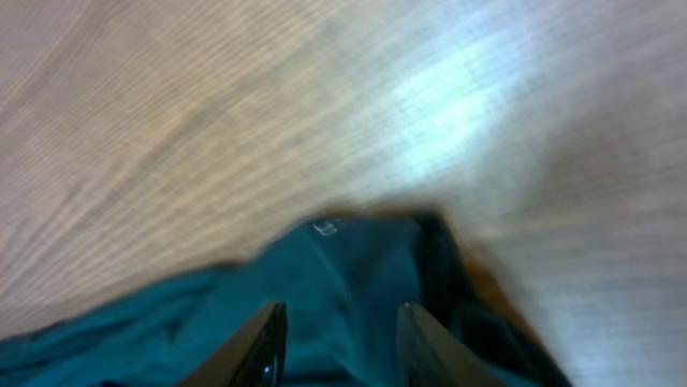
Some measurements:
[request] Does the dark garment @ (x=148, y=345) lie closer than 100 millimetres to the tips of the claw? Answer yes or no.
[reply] No.
